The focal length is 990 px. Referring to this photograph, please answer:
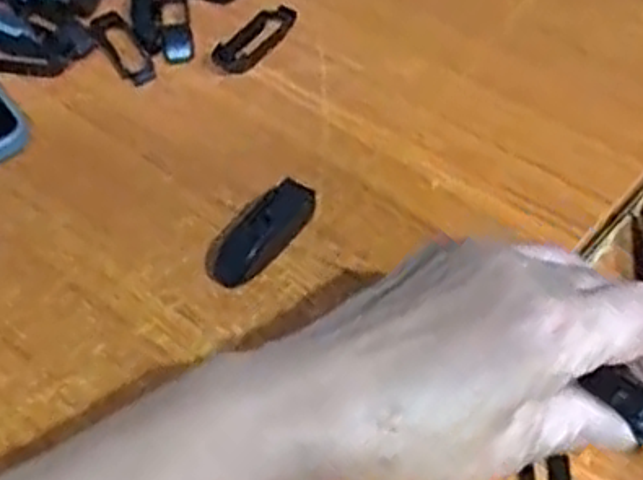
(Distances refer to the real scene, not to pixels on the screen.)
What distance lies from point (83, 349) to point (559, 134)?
0.797ft

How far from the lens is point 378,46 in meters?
0.522

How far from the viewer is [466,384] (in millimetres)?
295

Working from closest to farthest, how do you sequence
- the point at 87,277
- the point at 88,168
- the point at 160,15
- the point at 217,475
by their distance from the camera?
the point at 217,475 < the point at 87,277 < the point at 88,168 < the point at 160,15

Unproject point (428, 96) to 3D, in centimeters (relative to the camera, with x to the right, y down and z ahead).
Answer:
(5.3, -7.1, 50.0)

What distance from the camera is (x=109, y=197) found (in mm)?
459

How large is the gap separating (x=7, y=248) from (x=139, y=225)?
62 mm

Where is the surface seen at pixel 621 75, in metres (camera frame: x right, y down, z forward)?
(0.147, -0.081, 0.501)

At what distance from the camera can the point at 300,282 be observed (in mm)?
419

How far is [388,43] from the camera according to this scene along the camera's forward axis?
20.60 inches

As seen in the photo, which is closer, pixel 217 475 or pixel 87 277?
pixel 217 475

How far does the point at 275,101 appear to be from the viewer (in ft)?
1.617

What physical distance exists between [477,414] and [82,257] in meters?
0.207

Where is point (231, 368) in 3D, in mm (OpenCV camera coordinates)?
(-28, 40, 303)

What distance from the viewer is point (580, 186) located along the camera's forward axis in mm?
456

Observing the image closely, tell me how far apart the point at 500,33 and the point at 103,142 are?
0.213 meters

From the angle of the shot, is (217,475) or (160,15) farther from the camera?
(160,15)

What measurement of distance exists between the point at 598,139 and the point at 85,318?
251 millimetres

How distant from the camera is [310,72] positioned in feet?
1.660

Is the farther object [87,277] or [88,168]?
[88,168]

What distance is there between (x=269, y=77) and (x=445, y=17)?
105 mm

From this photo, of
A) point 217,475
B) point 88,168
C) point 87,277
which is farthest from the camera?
point 88,168

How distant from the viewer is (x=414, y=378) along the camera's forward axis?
29.8 centimetres
